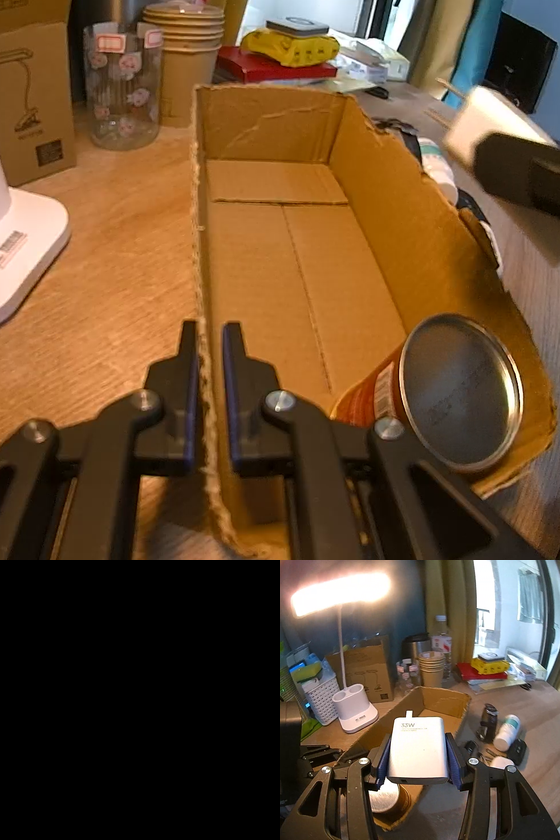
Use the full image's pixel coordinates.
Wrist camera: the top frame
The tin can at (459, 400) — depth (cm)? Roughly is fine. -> 10
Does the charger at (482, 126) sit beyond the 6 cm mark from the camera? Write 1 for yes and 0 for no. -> 1
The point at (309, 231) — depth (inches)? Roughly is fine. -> 9
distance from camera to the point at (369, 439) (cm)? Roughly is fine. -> 7
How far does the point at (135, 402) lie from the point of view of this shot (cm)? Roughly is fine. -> 7
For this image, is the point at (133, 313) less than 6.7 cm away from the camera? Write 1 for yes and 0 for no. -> 0
